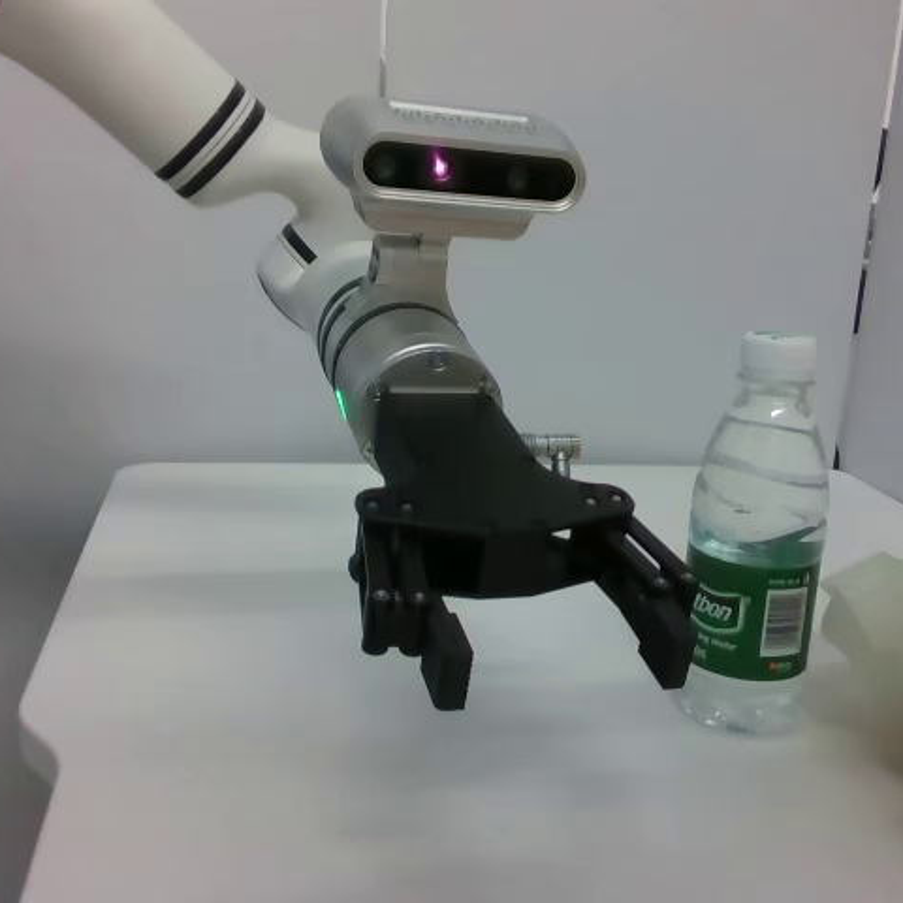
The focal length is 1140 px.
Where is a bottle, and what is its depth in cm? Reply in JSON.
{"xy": [755, 567], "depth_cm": 49.4}
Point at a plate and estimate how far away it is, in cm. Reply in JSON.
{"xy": [883, 612], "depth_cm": 57.2}
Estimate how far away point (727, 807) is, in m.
0.46
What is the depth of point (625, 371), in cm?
96.5
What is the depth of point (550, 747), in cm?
49.6
